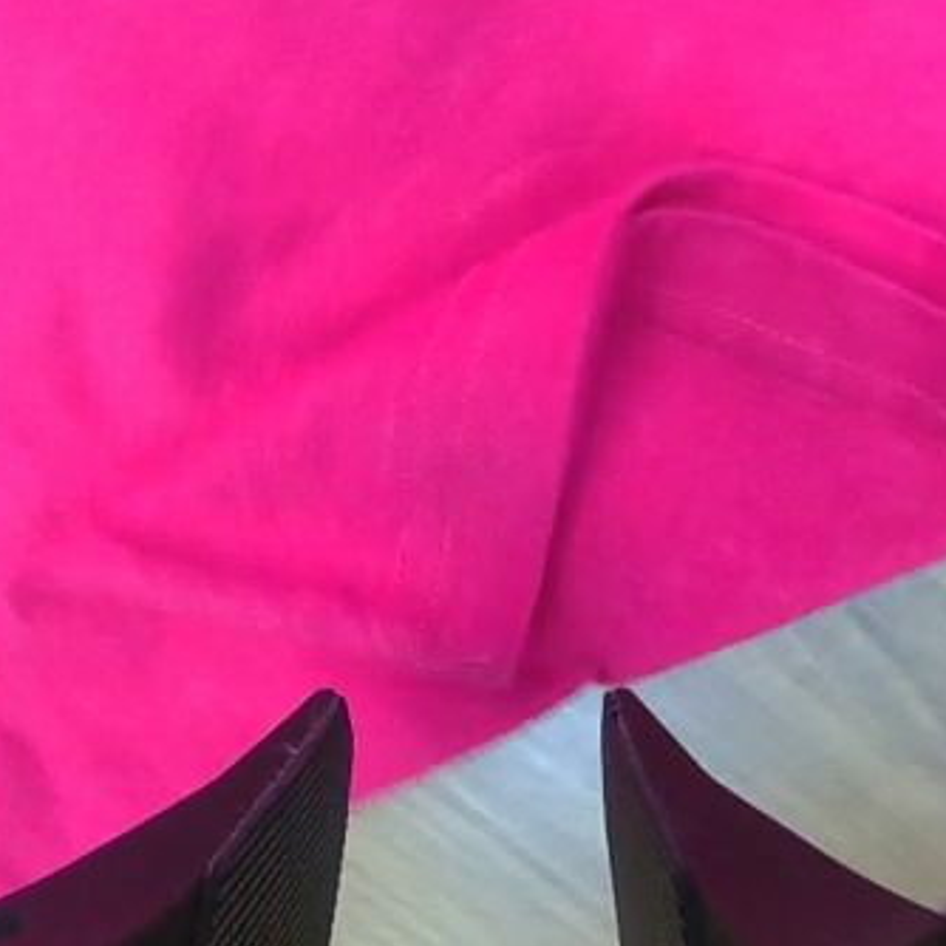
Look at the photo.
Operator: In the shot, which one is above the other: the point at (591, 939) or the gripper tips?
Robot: The gripper tips
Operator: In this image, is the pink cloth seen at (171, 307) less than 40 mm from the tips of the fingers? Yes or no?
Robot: No
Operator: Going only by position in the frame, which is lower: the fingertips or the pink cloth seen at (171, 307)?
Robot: The fingertips
